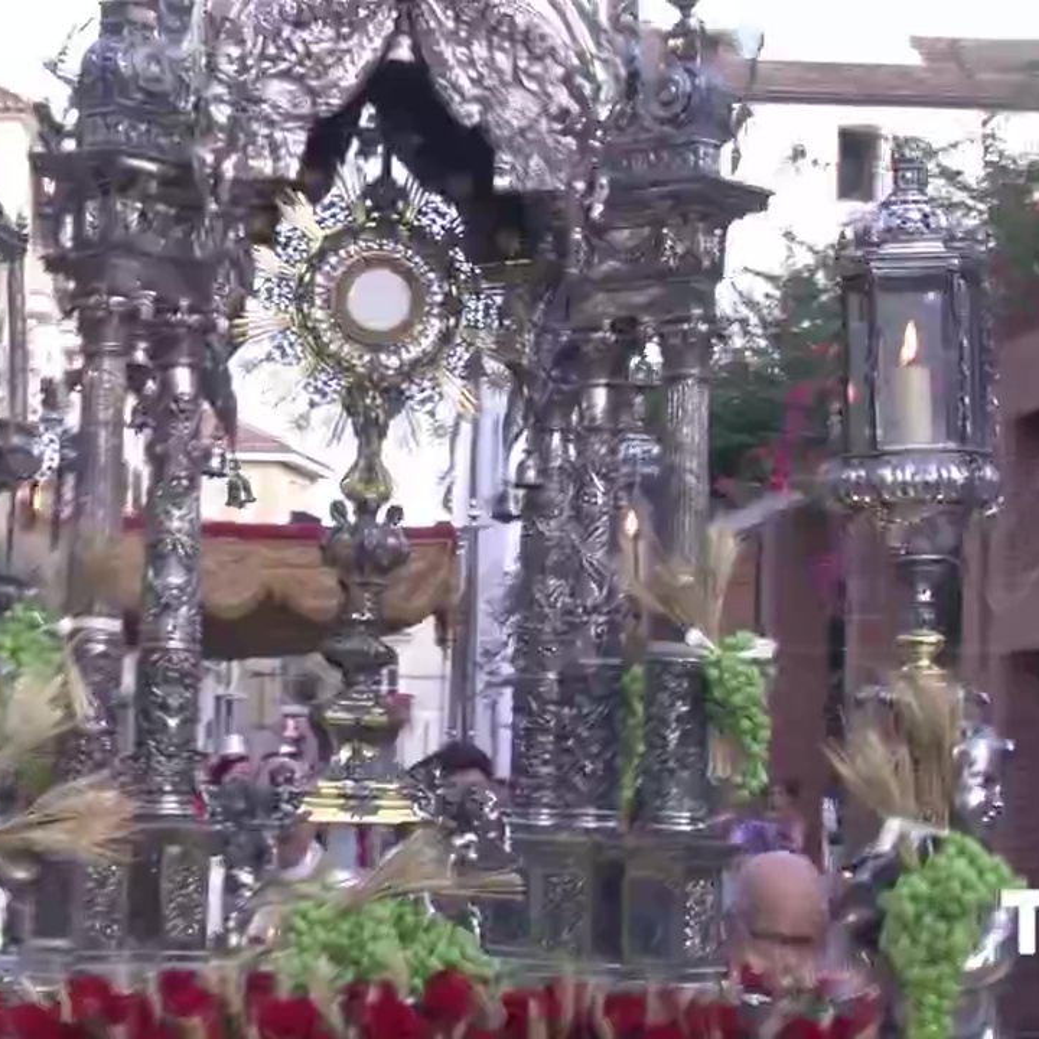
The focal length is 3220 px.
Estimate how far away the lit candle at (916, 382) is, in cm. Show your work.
Endpoints: (912, 319), (915, 446)
True size: about 40.1 cm
Size in the image = sqrt((915 - 912)^2 + (446 - 319)^2) = 127 px
Depth = focal length * true size / size in the image = 3220 * 40.1 / 127 = 1016.7 cm
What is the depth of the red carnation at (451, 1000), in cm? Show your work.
Endpoints: (448, 969), (447, 1031)
True size: about 14.5 cm
Size in the image = sqrt((448 - 447)^2 + (1031 - 969)^2) = 62 px
Depth = focal length * true size / size in the image = 3220 * 14.5 / 62 = 753.1 cm
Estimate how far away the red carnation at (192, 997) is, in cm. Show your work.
Endpoints: (162, 972), (217, 1033)
True size: about 19.2 cm
Size in the image = sqrt((217 - 162)^2 + (1033 - 972)^2) = 82 px
Depth = focal length * true size / size in the image = 3220 * 19.2 / 82 = 754.0 cm
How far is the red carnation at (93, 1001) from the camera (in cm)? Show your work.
Endpoints: (67, 997), (119, 997)
True size: about 12.2 cm
Size in the image = 119 - 67 = 52 px
Depth = focal length * true size / size in the image = 3220 * 12.2 / 52 = 755.5 cm
